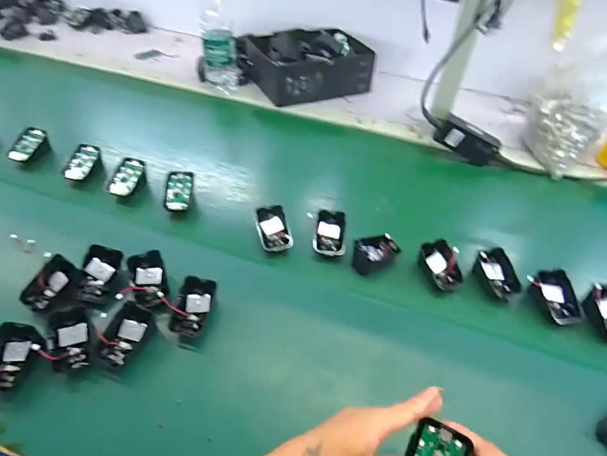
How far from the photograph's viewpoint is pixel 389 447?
318 millimetres

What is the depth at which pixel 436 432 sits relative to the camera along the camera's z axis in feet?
1.030

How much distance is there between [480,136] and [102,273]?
0.649 m

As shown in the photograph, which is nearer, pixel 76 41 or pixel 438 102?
pixel 438 102

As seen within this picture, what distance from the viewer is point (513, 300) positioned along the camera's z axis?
0.532m

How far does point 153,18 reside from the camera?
44.77 inches

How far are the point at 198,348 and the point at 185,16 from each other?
102.6 cm

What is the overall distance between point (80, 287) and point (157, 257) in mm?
98

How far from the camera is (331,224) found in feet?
1.919

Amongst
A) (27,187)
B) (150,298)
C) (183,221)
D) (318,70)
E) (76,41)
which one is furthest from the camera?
(76,41)

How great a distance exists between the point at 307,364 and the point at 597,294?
0.386 m

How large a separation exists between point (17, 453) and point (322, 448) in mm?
317

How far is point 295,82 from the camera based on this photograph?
32.19 inches

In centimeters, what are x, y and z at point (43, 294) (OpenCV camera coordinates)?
(-32.1, 8.3, 48.4)

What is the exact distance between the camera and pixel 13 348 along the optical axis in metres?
0.437

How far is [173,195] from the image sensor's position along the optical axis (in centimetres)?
61.9

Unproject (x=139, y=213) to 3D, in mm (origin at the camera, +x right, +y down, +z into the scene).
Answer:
(-262, -23, 627)

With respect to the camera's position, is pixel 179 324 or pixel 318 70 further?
pixel 318 70

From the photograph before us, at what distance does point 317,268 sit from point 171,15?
0.977 m

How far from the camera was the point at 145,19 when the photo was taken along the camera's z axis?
1137 mm

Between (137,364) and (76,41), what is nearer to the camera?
(137,364)

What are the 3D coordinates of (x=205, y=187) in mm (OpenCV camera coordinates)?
(-165, -68, 656)

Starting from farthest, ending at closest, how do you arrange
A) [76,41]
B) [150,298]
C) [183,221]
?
[76,41]
[183,221]
[150,298]
